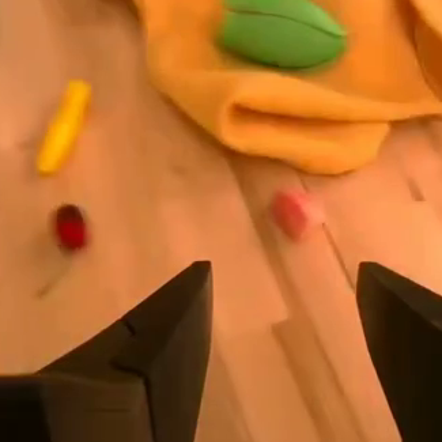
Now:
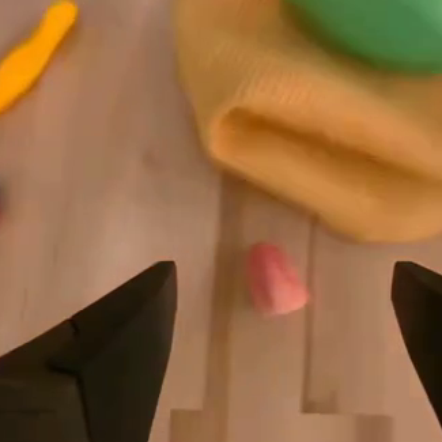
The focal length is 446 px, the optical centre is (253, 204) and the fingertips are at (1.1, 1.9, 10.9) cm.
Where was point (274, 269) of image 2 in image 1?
[291, 207]
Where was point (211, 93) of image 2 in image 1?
[209, 106]
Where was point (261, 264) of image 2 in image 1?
[282, 207]
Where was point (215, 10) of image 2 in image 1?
[184, 58]
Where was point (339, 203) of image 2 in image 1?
[312, 155]
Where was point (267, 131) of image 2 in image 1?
[252, 121]
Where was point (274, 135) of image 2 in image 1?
[256, 122]
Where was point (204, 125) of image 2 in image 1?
[214, 130]
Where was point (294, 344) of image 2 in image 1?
[327, 251]
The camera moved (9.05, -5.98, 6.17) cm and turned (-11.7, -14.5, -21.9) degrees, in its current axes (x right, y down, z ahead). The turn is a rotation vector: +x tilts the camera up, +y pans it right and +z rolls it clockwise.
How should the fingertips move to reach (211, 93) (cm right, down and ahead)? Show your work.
Same point in image 1: (209, 106)
Lens distortion: small
With the camera's turn undone = (209, 106) rotated by (11.7, 14.5, 21.9) degrees = (383, 16)
Disparity in x = 383 - 211 = 172 px
Pixels from centre = 383 - 253 = 130 px
Depth = (focal length * move right - pixels from centre * move ahead) / disparity = (446 * 9.05 - 130 * 6.17) / 172 = (4036.3 - 802.1) / 172 = 3234.2 / 172 = 18.8 cm
Right of the camera = (x - centre x) * depth / focal length = (211 - 253) * 18.8 / 446 = -1.8 cm
Down from the camera = (y - centre y) * depth / focal length = (93 - 204) * 18.8 / 446 = -4.7 cm
Offset = (right, down, depth) - fingertips = (-1.8, -4.7, 18.8) - (1.1, 1.9, 10.9) = (-2.9, -6.6, 7.9) cm
Between the fingers? no
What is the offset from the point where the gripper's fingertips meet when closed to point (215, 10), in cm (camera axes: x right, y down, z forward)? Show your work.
Same point in image 1: (184, 58)
Lens distortion: small
With the camera's turn undone = (184, 58) rotated by (11.7, 14.5, 21.9) degrees = (379, -47)
Disparity in x = 379 - 215 = 164 px
Pixels from centre = 379 - 253 = 126 px
Depth = (focal length * move right - pixels from centre * move ahead) / disparity = (446 * 9.05 - 126 * 6.17) / 164 = (4036.3 - 777.42) / 164 = 3258.88 / 164 = 19.9 cm
Right of the camera = (x - centre x) * depth / focal length = (215 - 253) * 19.9 / 446 = -1.7 cm
Down from the camera = (y - centre y) * depth / focal length = (10 - 204) * 19.9 / 446 = -8.7 cm
Offset = (right, down, depth) - fingertips = (-1.7, -8.7, 19.9) - (1.1, 1.9, 10.9) = (-2.8, -10.6, 9.0) cm
Between the fingers? no
